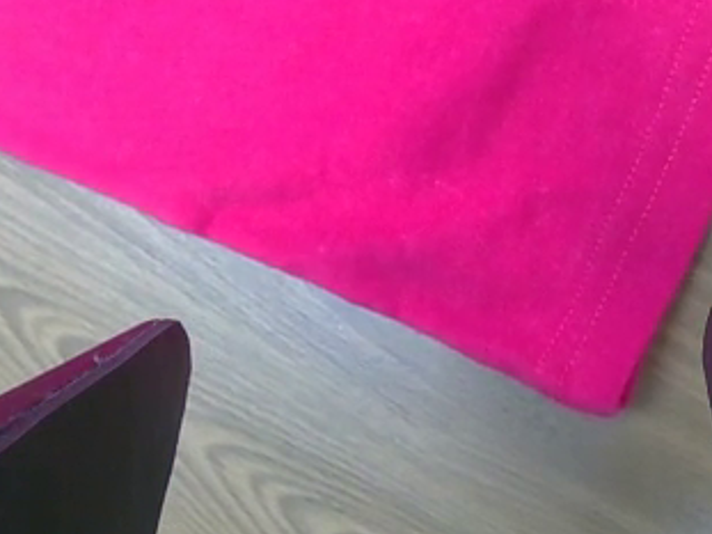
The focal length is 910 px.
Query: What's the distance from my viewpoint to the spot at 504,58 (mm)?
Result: around 223 millimeters
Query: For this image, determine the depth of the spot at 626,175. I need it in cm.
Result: around 21 centimeters
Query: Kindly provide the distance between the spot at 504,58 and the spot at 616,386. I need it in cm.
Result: around 9 centimeters
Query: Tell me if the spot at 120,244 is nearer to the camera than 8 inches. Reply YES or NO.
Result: NO
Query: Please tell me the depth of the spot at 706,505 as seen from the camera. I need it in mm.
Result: around 216 millimeters
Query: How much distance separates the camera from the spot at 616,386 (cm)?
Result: around 22 centimeters
